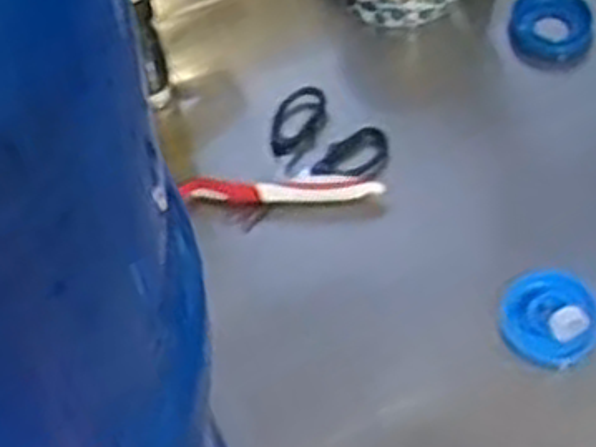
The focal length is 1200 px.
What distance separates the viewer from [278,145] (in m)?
0.76

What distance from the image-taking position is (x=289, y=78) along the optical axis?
87.7 cm

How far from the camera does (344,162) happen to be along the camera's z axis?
74.8 centimetres

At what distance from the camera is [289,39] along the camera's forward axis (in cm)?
88.6

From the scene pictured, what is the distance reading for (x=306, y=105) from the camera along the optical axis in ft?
2.53

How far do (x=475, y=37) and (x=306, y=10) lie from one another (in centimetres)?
12.5

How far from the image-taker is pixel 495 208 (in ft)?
2.68

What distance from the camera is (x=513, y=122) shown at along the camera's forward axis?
2.915ft

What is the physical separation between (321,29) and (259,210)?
188 mm

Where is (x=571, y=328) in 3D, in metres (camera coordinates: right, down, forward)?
(0.145, 0.056, 0.630)

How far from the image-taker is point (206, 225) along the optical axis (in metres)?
0.74

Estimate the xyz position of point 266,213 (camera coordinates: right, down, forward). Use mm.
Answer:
(-19, -6, 747)

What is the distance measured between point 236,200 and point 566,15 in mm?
259

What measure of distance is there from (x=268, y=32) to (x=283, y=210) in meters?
0.20

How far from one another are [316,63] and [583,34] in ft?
0.64

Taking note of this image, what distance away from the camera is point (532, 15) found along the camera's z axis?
802 millimetres

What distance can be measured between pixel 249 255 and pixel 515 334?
6.79 inches

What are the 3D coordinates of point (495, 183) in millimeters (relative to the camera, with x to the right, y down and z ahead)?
(140, -28, 845)
